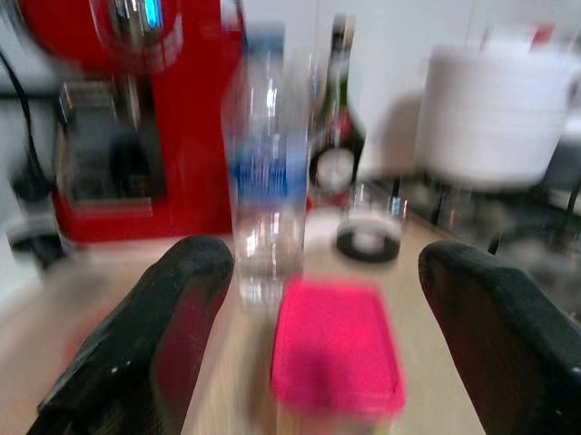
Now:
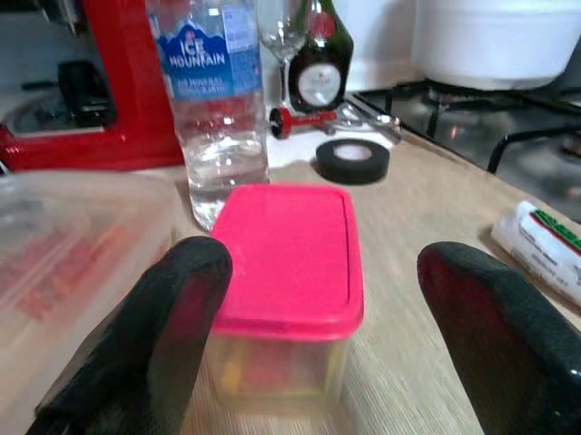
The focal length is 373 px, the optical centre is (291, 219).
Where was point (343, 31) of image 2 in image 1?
[358, 123]
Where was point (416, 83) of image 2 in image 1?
[418, 172]
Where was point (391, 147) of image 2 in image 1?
[400, 227]
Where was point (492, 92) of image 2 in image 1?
[486, 188]
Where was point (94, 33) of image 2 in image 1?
[158, 125]
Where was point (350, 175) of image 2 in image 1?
[367, 257]
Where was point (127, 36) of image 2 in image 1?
[185, 129]
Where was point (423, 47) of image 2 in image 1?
[427, 142]
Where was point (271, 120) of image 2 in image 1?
hidden
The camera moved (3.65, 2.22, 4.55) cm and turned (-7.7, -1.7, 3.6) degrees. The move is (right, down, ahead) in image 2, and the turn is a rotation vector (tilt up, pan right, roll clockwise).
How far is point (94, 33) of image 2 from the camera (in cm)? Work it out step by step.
Match in image 1: (158, 125)
Lens distortion: small
Without the rotation = (158, 125) rotated by (7.7, 1.7, -3.6) degrees = (158, 79)
Shift in x = 158 − 94 = 64 px
Pixels from centre = 158 − 291 = -133 px
Depth = (focal length × move right − pixels from centre × move ahead) ÷ shift = (373 × 3.65 − (-133) × 4.55) ÷ 64 = (1361.45 − (-605.15)) ÷ 64 = 1966.6 ÷ 64 = 30.7 cm
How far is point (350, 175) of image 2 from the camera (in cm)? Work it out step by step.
Match in image 1: (367, 257)
Lens distortion: small
Without the rotation = (367, 257) rotated by (7.7, 1.7, -3.6) degrees = (379, 202)
Shift in x = 379 − 350 = 29 px
Pixels from centre = 379 − 291 = 88 px
Depth = (focal length × move right − pixels from centre × move ahead) ÷ shift = (373 × 3.65 − 88 × 4.55) ÷ 29 = (1361.45 − 400.4) ÷ 29 = 961.05 ÷ 29 = 33.1 cm
